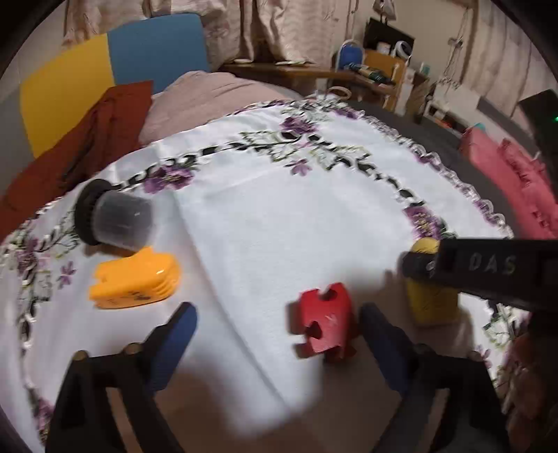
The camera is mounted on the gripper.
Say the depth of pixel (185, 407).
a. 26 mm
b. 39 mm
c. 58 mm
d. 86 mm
d

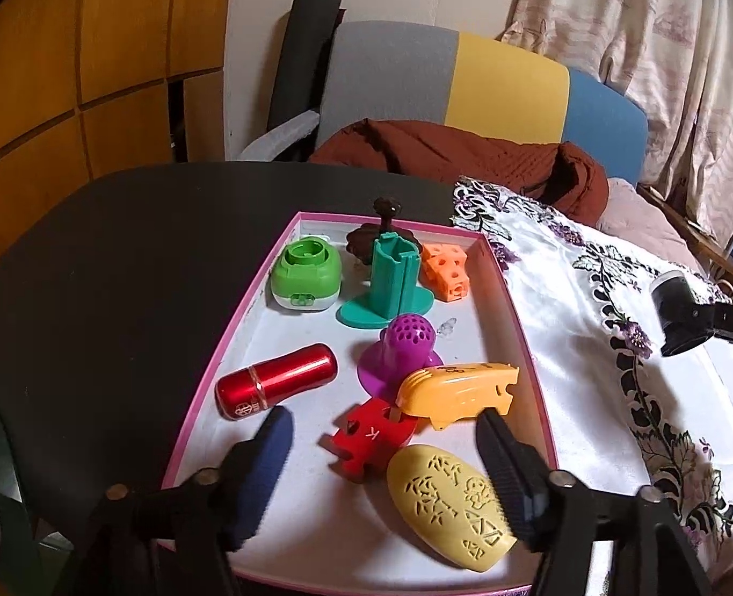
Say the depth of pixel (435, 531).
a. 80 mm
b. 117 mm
b

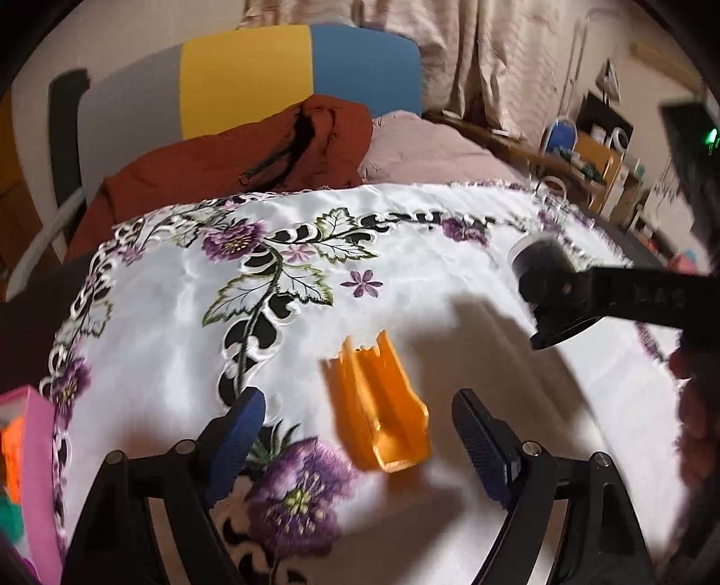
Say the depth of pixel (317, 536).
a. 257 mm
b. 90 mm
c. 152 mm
b

